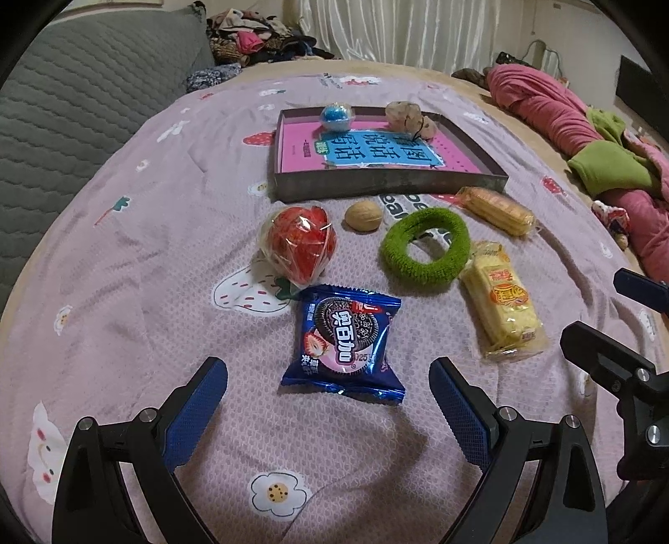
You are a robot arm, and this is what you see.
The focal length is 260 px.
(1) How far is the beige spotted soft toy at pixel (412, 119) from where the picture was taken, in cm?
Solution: That's 32.6 centimeters.
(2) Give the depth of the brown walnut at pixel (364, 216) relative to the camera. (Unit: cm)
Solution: Looks like 22.7 centimeters.
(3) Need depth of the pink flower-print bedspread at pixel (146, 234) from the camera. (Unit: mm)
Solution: It's about 223 millimeters away.
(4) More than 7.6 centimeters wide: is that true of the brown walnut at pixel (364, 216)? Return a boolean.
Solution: false
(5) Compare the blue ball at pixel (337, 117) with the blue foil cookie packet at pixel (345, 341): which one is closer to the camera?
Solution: The blue foil cookie packet is closer.
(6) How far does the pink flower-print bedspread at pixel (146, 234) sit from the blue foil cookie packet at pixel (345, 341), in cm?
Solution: That's roughly 23.6 centimeters.
